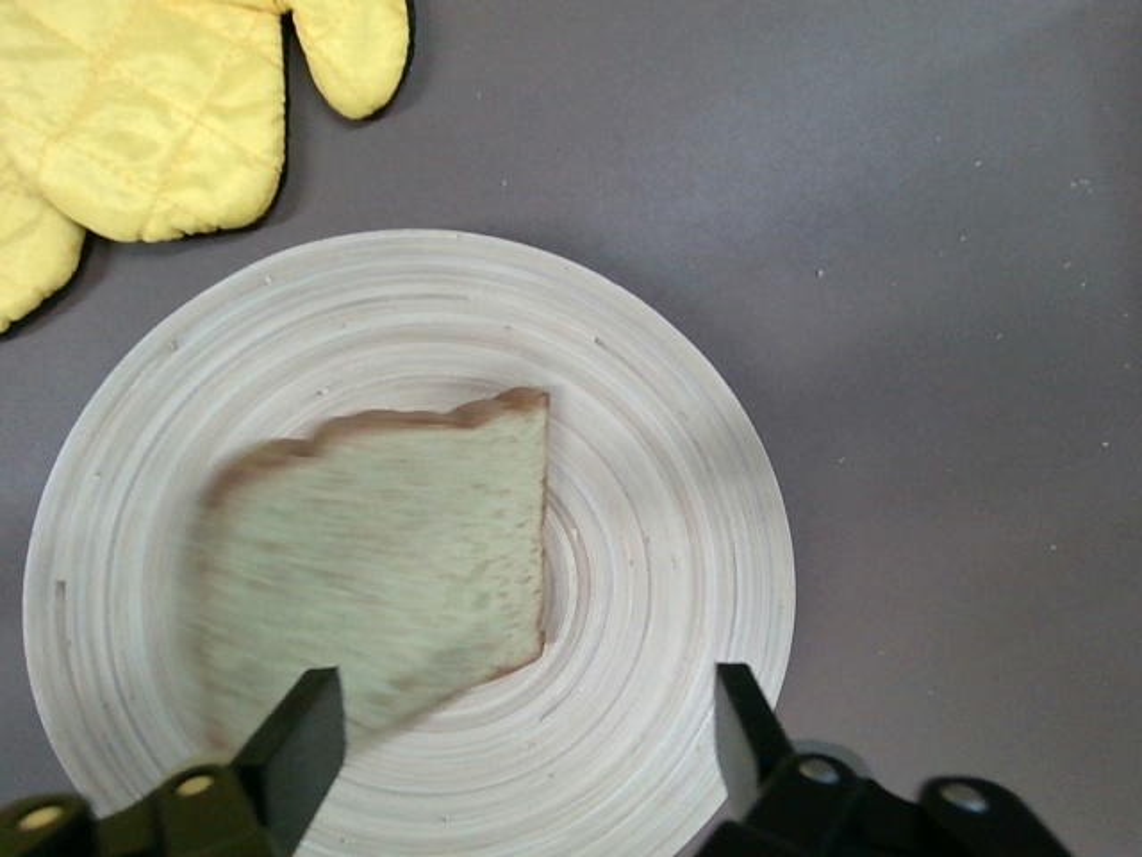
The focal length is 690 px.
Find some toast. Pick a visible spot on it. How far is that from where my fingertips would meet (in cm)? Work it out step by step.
Where the fingertips would meet: pixel (529, 682), depth ≈ 16.4 cm
Toast: pixel (386, 563), depth ≈ 26.9 cm
Ahead = object depth - fingertip depth = 26.9 - 16.4 = 10.5 cm
Right of the fingertips ≈ -6.3 cm
Down from the fingertips ≈ -0.8 cm
Total distance = √(ahead² + right² + down²) = √(10.5² + (-6.3)² + (-0.8)²) = 12.3 cm
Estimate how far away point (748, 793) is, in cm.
11.5
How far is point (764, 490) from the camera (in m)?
0.289
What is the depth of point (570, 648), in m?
0.312
